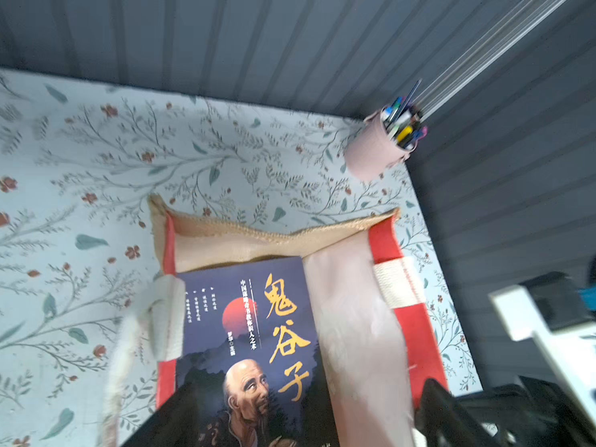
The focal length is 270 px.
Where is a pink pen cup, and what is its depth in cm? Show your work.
Location: (373, 152)
Endpoints: (350, 172), (387, 137)
Apparent size = √((387 - 350)² + (172 - 137)²) = 51 px
Physical size ≈ 10.3 cm
Distance = focal length × physical size / apparent size = 270 × 10.3 / 51 = 54.5 cm
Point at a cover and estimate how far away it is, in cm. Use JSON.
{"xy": [250, 363], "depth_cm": 26.0}
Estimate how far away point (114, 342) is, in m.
0.308
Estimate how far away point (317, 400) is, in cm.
28.2
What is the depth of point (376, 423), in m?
0.246
